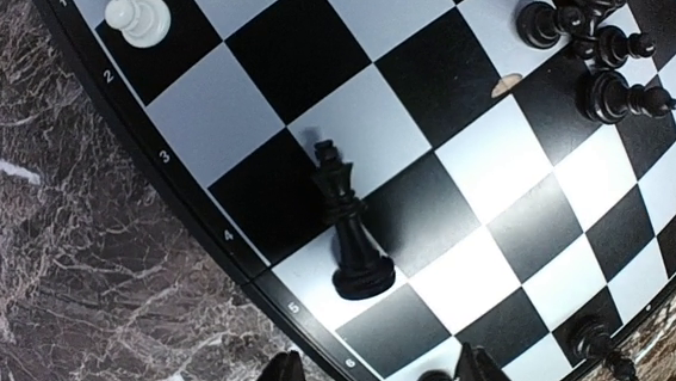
Do you know how far the fingertips are from the black-and-grey checkered chessboard at (526, 216)? I need it in centimetres. Leave out the unit.
Answer:
7.4
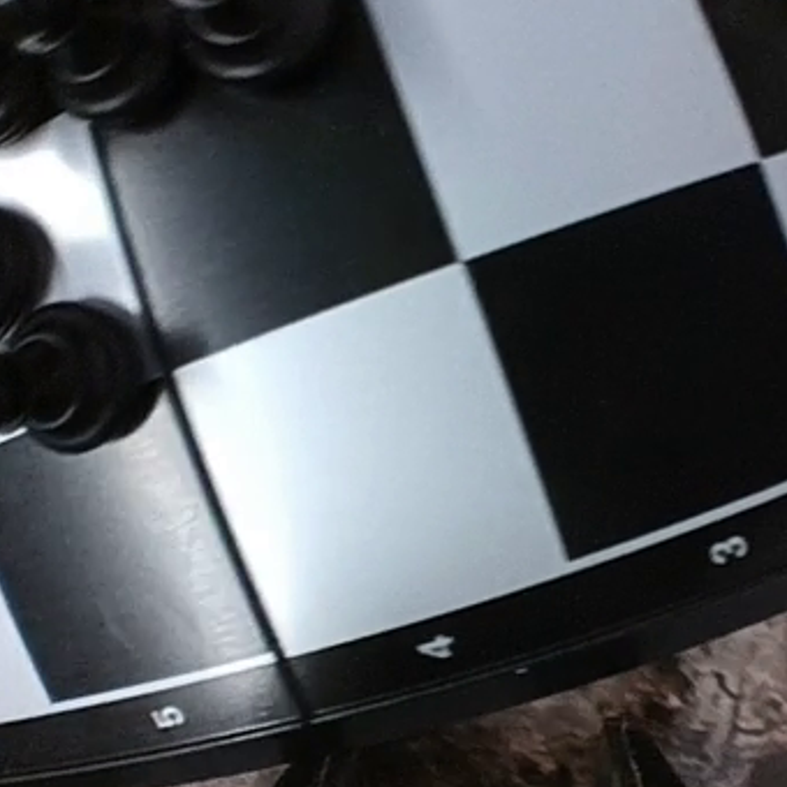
Do you know how far the fingertips are from the board at (570, 357)? I need it in centimetres. Leave out the unit.
Answer:
5.5
